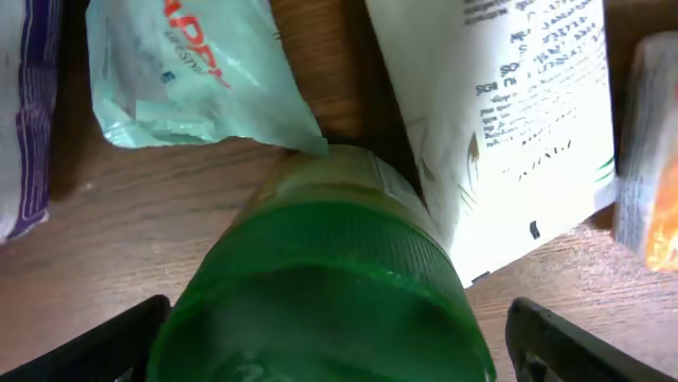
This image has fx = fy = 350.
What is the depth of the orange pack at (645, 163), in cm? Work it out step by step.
True span ≈ 7.5 cm
Edges: (645, 39), (645, 261)
Span in the image = 261 - 39 = 222 px
Distance from the camera = focal length · true span / span in the image = 350 · 7.5 / 222 = 11.8 cm
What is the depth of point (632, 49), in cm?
11.6
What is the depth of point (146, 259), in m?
0.15
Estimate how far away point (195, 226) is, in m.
0.15
